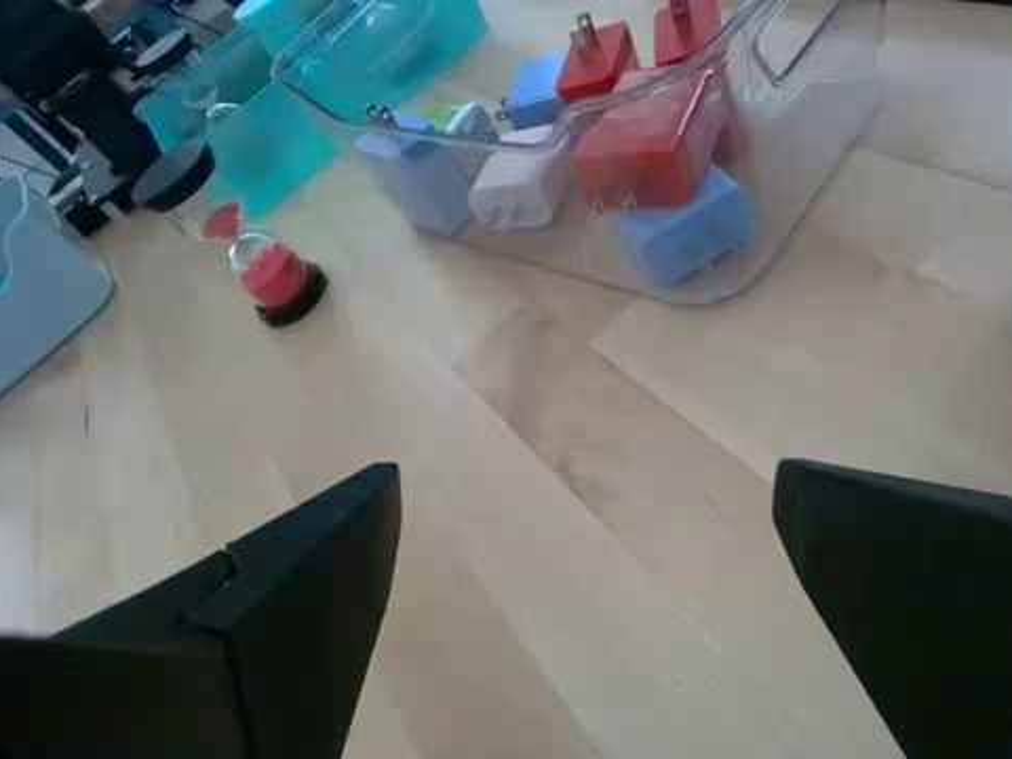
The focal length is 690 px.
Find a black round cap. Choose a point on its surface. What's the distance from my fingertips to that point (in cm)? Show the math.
Where the fingertips would meet: pixel (599, 490), depth ≈ 10.9 cm
Black round cap: pixel (171, 180), depth ≈ 33.4 cm
Forward = object depth - fingertip depth = 33.4 - 10.9 = 22.5 cm
Right of the fingertips ≈ -18.7 cm
Down from the fingertips ≈ -11.4 cm
Distance = √(forward² + right² + down²) = √(22.5² + (-18.7)² + (-11.4)²) = 31.4 cm
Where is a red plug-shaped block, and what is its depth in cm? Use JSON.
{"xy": [604, 55], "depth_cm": 30.4}
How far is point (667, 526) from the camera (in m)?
0.226
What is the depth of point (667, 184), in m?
0.261
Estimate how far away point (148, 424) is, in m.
0.398
